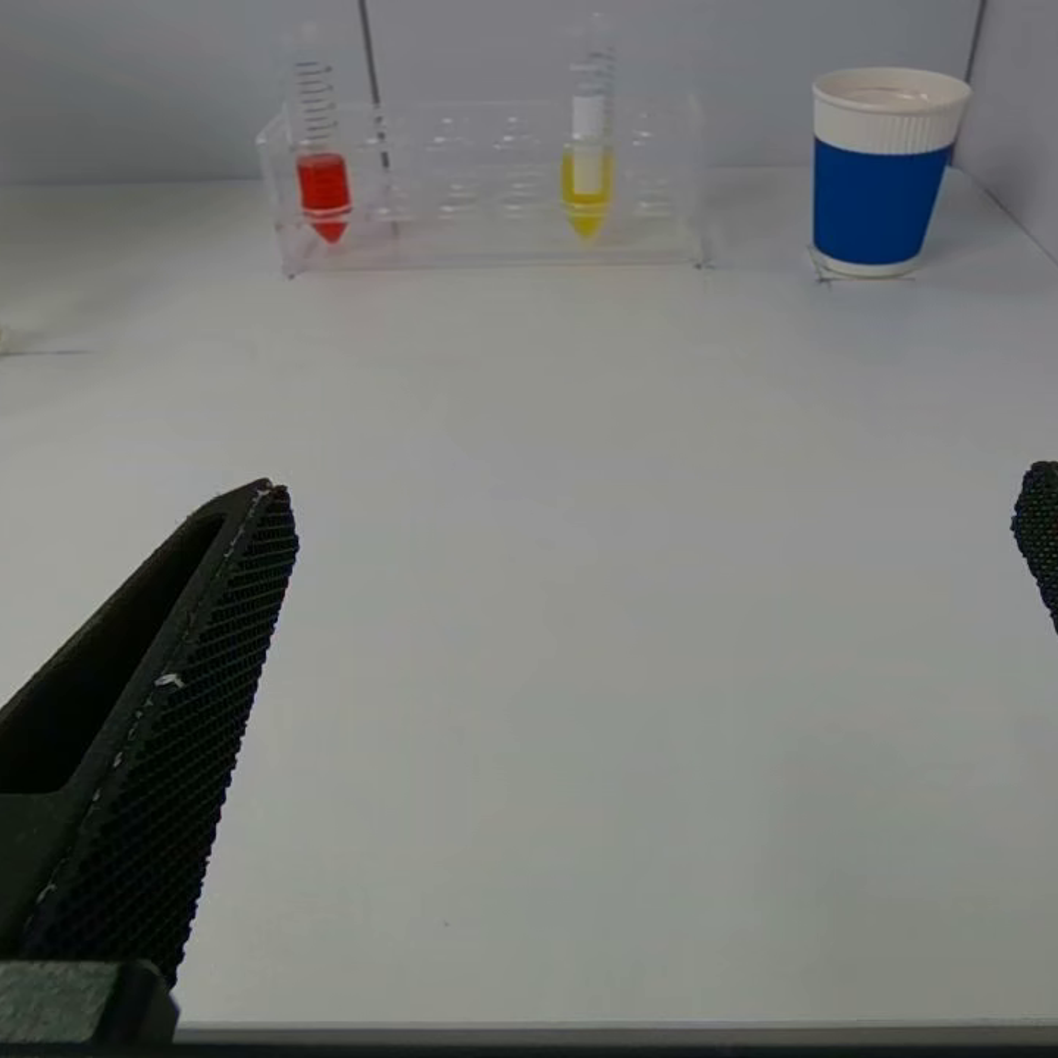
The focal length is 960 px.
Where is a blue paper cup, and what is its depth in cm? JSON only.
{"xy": [891, 108], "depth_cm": 45.3}
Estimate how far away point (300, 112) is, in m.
0.493
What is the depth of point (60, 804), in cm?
7.5
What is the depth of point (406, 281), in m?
0.528
